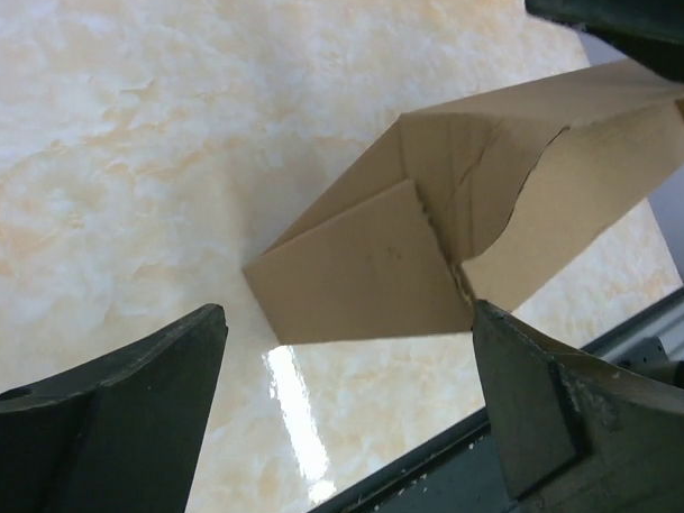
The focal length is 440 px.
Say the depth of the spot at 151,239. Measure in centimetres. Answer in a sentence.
It's 28cm away.
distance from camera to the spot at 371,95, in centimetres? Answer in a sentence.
The spot at 371,95 sits about 41cm away.
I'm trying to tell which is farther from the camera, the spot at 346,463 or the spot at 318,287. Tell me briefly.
The spot at 346,463, I'd say.
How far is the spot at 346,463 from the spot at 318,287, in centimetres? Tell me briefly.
About 15cm apart.
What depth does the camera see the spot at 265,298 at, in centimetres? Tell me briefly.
Estimated at 29cm.
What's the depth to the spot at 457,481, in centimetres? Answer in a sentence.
Its depth is about 34cm.
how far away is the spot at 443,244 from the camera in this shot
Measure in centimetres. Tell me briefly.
Maybe 16cm.
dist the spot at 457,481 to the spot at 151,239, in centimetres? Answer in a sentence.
That's roughly 29cm.
